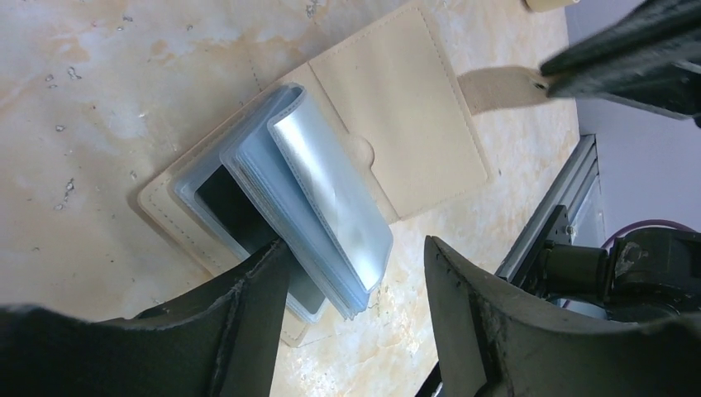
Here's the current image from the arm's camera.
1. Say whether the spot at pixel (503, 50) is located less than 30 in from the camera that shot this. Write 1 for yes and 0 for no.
1
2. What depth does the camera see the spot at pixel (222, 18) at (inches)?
About 6.1 in.
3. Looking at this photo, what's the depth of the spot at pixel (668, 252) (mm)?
About 326 mm.
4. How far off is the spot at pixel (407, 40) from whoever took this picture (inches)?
About 6.2 in.
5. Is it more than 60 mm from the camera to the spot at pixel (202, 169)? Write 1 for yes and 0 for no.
1
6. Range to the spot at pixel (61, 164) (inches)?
About 4.6 in.
